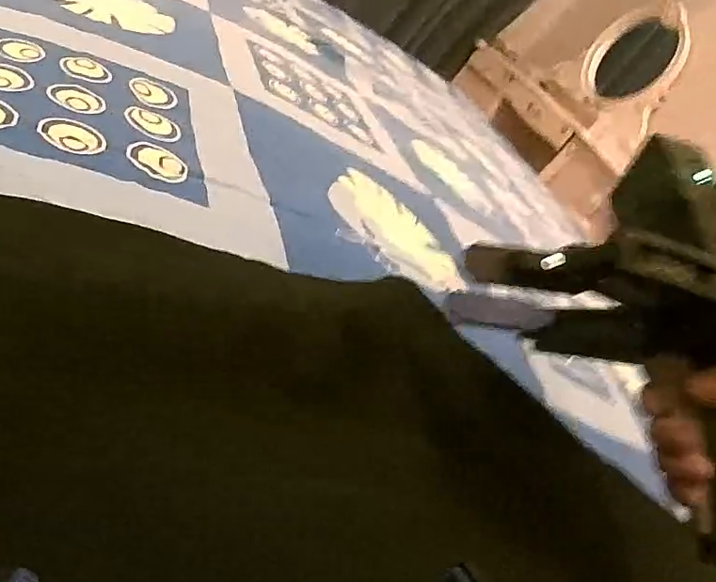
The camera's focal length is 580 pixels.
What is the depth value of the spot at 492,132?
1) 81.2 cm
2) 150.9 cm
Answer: 2
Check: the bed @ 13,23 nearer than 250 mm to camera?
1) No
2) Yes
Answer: 1
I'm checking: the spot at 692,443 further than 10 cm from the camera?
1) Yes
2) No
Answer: 1
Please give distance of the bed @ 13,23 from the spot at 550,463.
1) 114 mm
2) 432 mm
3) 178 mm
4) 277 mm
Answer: 2
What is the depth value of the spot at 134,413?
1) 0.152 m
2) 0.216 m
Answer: 1
